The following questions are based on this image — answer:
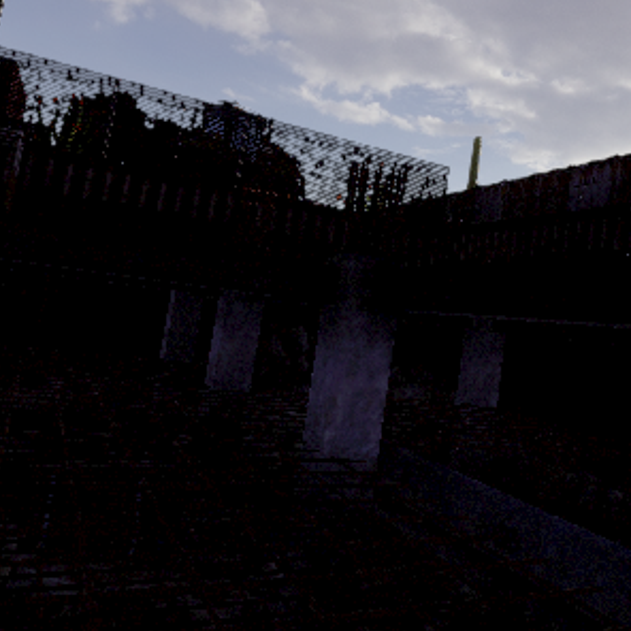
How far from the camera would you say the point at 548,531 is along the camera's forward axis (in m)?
6.75

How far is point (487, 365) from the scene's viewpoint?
44.1 feet

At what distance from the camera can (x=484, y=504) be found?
779cm

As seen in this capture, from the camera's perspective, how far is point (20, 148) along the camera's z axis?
19.3 metres

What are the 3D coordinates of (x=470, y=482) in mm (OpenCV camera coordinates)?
(1966, 2036, 8407)

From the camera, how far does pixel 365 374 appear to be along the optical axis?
711 cm

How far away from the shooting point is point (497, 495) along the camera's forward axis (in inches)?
309

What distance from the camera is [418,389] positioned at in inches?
843

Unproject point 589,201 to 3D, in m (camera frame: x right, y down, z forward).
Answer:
(8.97, -3.69, 20.66)

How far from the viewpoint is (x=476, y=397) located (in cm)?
1339

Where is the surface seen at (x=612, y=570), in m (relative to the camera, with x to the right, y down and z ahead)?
(2.65, 2.24, 5.85)

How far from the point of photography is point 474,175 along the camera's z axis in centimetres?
4369
